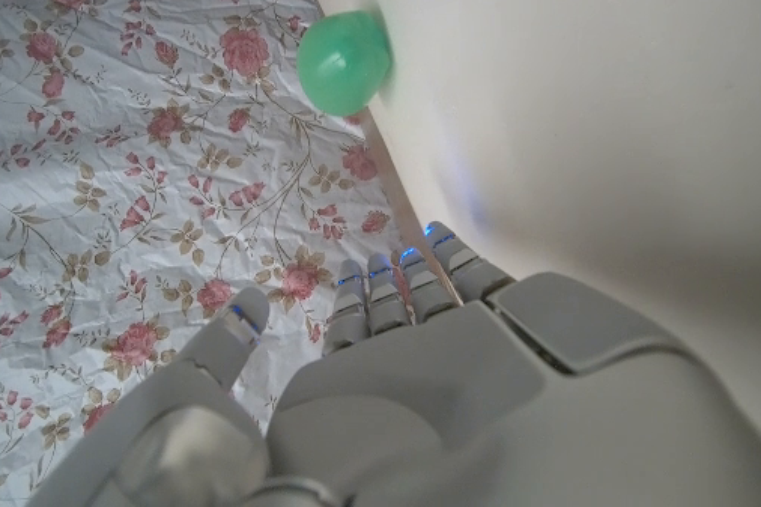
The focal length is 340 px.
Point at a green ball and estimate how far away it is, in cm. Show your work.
Pixel: (345, 47)
Opposite edges: (298, 72), (388, 57)
Apparent span = sqrt((388 - 298)**2 + (72 - 57)**2) = 91 px
Physical span ~ 7.0 cm
Distance = focal length * physical span / apparent span = 340 * 7.0 / 91 = 26.2 cm
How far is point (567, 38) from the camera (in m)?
0.103
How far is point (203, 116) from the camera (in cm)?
55.8
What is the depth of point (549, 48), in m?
0.111
